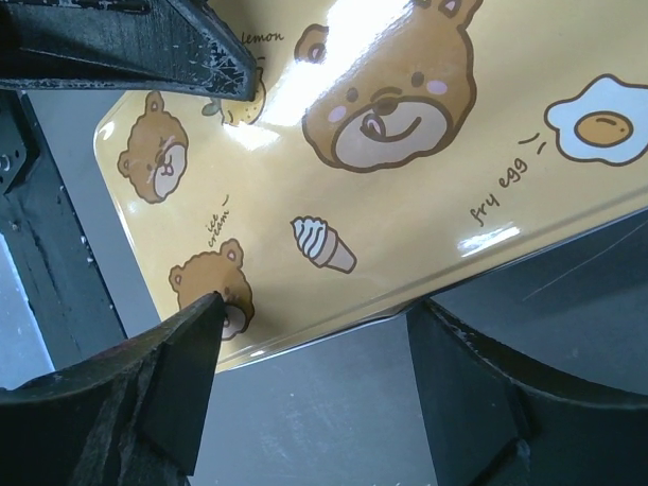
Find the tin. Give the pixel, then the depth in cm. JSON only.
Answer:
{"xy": [412, 149], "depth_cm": 11.1}

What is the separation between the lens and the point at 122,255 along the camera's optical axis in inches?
11.49

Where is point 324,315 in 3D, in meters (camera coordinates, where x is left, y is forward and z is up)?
(0.000, 0.131, -0.023)

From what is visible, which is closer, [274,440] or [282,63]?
[282,63]

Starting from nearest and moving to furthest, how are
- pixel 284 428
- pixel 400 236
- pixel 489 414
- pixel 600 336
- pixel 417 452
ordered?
pixel 489 414
pixel 400 236
pixel 600 336
pixel 417 452
pixel 284 428

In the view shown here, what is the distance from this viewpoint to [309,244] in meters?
0.131

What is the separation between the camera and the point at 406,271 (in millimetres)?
116

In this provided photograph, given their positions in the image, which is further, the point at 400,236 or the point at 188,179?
the point at 188,179

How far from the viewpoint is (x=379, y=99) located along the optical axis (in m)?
0.114

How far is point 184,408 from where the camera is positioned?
0.103 m

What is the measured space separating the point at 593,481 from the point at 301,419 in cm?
19.1

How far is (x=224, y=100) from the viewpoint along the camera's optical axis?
140 mm

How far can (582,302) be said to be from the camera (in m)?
0.143

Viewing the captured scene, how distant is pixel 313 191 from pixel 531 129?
6.2 cm

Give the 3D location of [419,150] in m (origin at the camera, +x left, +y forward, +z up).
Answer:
(-0.025, 0.110, 0.024)

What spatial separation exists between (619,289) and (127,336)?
301mm

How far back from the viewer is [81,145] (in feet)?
0.978

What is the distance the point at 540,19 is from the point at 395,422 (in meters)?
0.169
